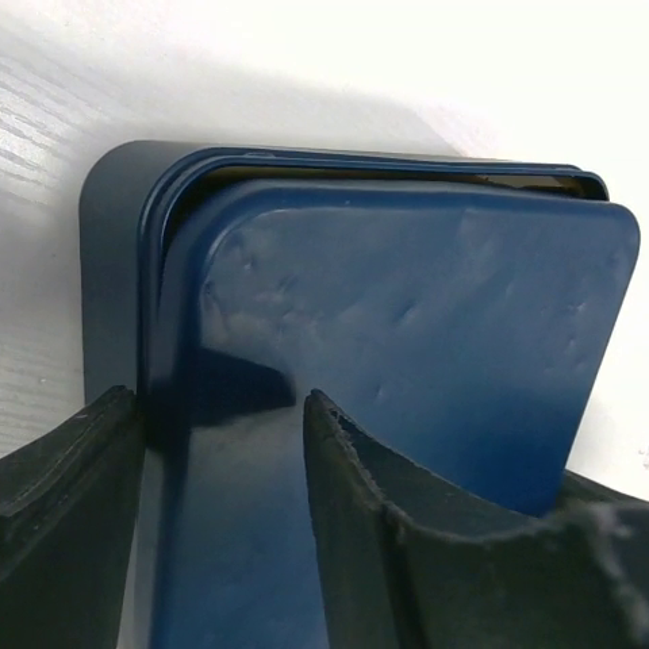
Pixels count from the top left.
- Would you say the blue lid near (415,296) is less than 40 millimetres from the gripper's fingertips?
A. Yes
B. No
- B. No
